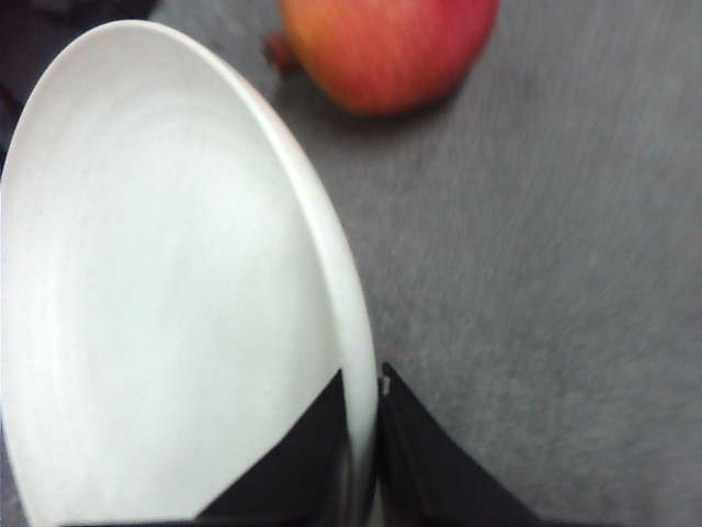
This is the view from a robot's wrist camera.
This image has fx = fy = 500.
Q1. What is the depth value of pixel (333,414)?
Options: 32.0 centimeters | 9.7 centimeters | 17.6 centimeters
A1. 9.7 centimeters

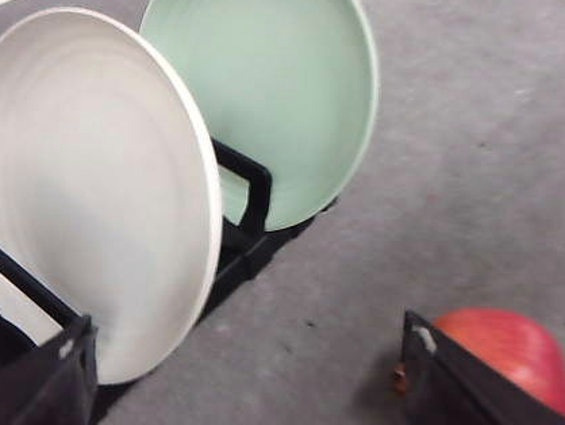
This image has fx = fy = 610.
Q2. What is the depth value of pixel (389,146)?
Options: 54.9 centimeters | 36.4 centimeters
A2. 54.9 centimeters

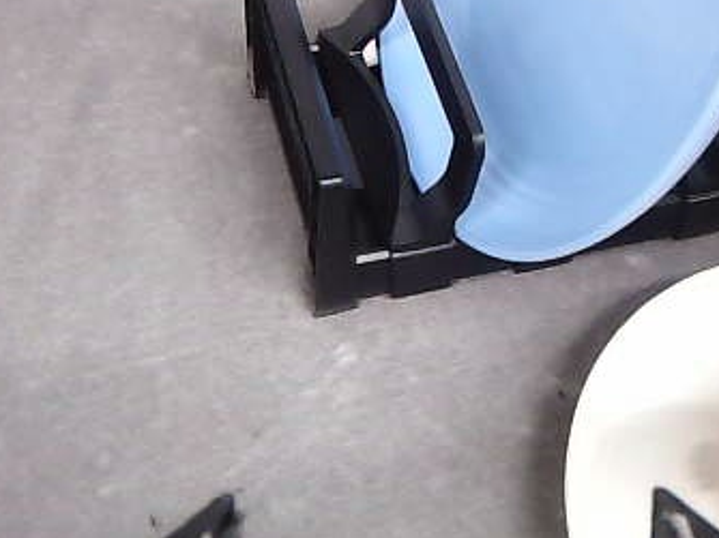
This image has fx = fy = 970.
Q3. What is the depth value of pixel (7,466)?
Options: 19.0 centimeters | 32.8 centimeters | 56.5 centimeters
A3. 32.8 centimeters

